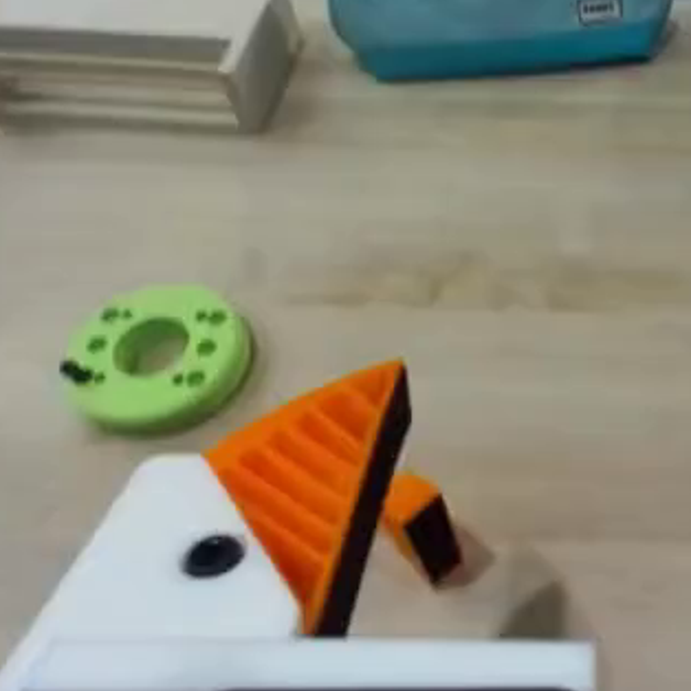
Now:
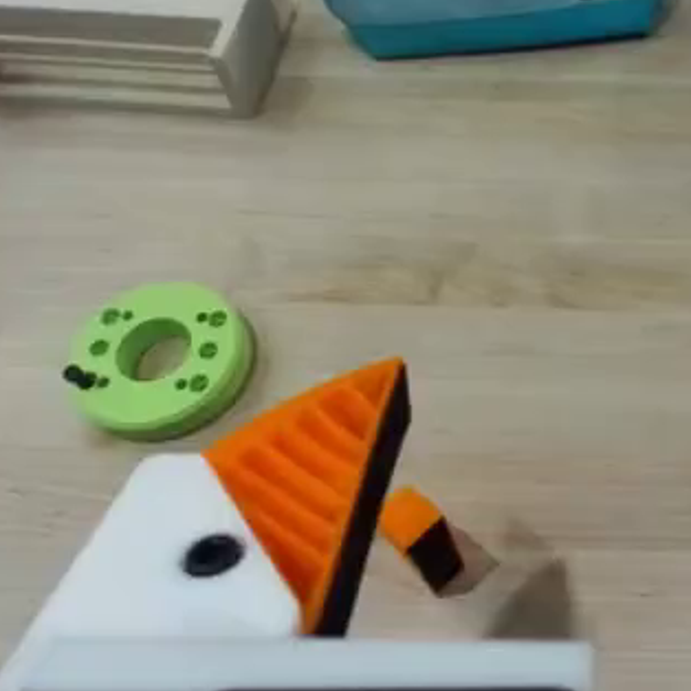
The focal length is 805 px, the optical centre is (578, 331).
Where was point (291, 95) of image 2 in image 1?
[298, 114]
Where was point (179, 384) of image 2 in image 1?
[176, 379]
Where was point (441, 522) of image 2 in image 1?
[438, 501]
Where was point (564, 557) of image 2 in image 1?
[562, 554]
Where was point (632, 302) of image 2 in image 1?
[632, 306]
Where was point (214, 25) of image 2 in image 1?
[224, 43]
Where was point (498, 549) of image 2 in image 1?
[495, 542]
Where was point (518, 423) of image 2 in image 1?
[516, 422]
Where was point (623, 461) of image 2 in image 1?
[623, 458]
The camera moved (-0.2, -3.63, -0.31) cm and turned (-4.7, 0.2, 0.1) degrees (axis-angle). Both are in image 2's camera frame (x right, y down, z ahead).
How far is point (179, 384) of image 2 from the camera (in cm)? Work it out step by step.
Same point in image 1: (176, 379)
Lens distortion: small
Without the rotation = (176, 379) rotated by (4.7, -0.2, -0.1) degrees = (173, 314)
Parallax in y = 314 - 384 = -70 px
Pixels from centre = 314 - 331 = -17 px
Depth = (focal length × move down - pixels from centre × move ahead) / parallax = (805 × (-3.63) - (-17) × (-0.31)) / (-70) = (-2922.15 - 5.27) / (-70) = -2927.42 / (-70) = 41.8 cm
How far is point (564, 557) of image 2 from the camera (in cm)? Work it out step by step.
Same point in image 1: (562, 554)
Lens distortion: small
Without the rotation = (562, 554) rotated by (4.7, -0.2, -0.1) degrees = (560, 484)
Parallax in y = 484 - 557 = -73 px
Pixels from centre = 484 - 331 = 153 px
Depth = (focal length × move down - pixels from centre × move ahead) / parallax = (805 × (-3.63) - 153 × (-0.31)) / (-73) = (-2922.15 - (-47.43)) / (-73) = -2874.72 / (-73) = 39.4 cm
